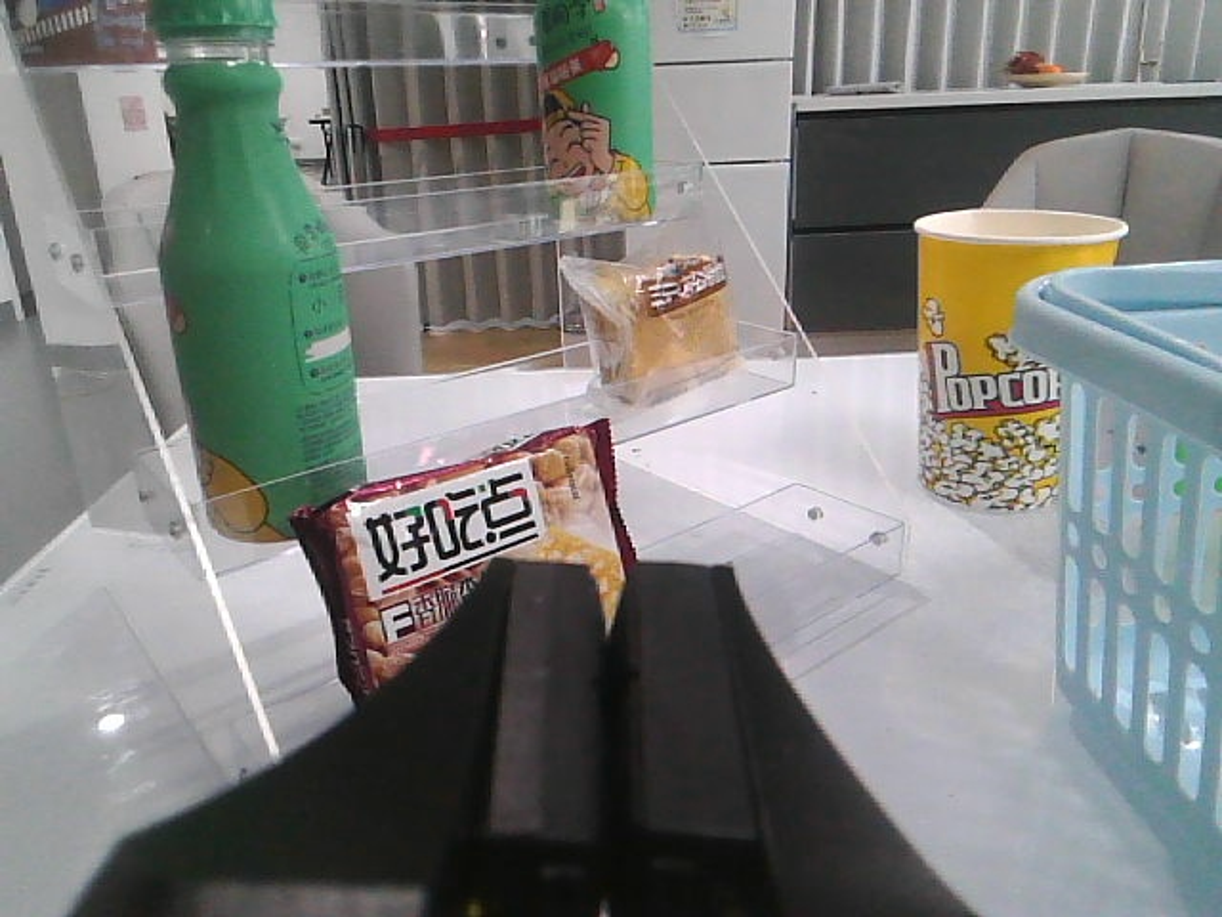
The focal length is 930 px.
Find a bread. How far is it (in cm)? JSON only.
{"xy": [659, 327], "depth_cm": 48.3}
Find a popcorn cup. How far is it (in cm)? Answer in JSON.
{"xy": [993, 354], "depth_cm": 56.0}
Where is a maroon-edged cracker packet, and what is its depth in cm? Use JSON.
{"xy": [470, 545], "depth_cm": 36.9}
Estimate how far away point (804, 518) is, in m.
0.605
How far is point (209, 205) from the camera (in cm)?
34.1
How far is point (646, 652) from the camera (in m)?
0.093
